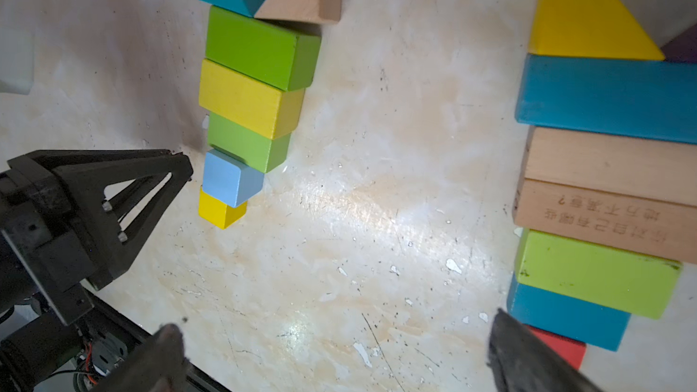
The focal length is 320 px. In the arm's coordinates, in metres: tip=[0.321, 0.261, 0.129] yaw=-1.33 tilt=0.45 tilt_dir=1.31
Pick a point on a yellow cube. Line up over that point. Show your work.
Yellow cube: pixel (221, 214)
Spot straight below the gripper: (413, 202)
Gap right in the image ≈ -0.130 m
Gap up in the image ≈ -0.019 m
Image right, in the arm's axes = (cos(yaw), sin(yaw)) = (cos(-1.33), sin(-1.33)) = (0.238, -0.971)
Image up, in the arm's axes = (-sin(yaw), cos(yaw)) = (0.971, 0.238)
Move = gap right × image right + gap up × image up = -0.130 × (0.238, -0.971) + (-0.019) × (0.971, 0.238) = (-0.049, 0.122) m
New position = tip + move = (0.321, 0.261) + (-0.049, 0.122) = (0.272, 0.383) m
Distance to move = √((-0.049)² + 0.122²) = 0.131 m
Already lined up (within 0.02 m)? 0.131 ≥ 0.02, so no
